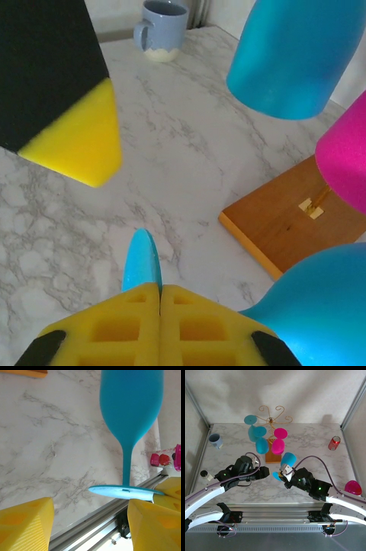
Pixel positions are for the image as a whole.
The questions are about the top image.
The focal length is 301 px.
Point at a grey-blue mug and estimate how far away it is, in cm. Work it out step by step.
Pixel: (162, 26)
Opposite edges: (137, 22), (184, 34)
Span in the image = sqrt((184 - 137)**2 + (34 - 22)**2) = 49 px
Real span ~ 9.3 cm
Distance = focal length * real span / span in the image = 301 * 9.3 / 49 = 57.1 cm
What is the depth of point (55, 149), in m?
0.091
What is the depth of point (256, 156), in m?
0.462
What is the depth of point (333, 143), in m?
0.192
